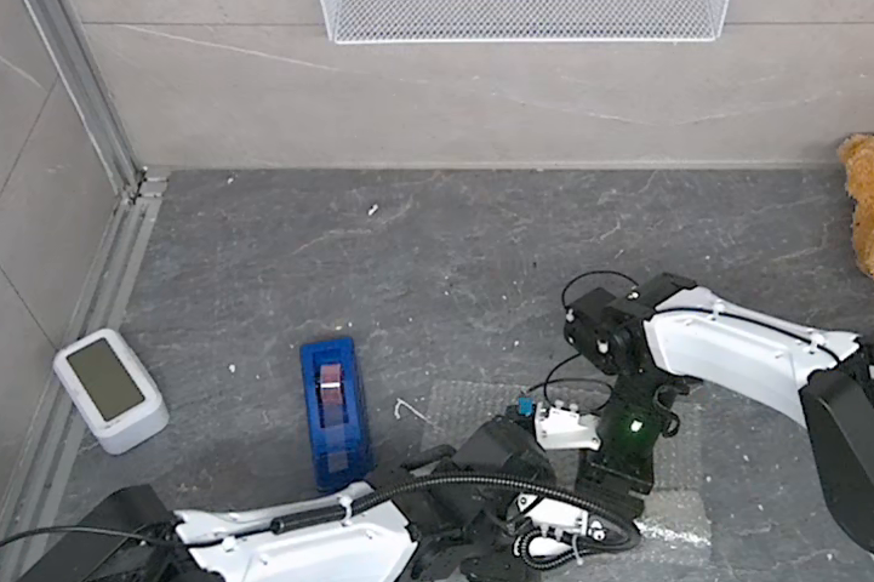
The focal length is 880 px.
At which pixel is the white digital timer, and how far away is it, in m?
(110, 386), 0.966 m
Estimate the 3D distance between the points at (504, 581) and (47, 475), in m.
0.540
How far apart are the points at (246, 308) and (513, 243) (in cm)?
34.6
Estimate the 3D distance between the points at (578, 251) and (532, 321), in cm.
12.6
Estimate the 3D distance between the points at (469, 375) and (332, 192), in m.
0.354
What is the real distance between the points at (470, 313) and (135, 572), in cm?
62.0
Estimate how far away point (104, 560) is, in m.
0.463
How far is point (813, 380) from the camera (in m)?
0.576
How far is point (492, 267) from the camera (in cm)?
113.3
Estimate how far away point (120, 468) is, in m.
0.953
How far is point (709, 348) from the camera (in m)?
0.673
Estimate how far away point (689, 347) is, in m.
0.688
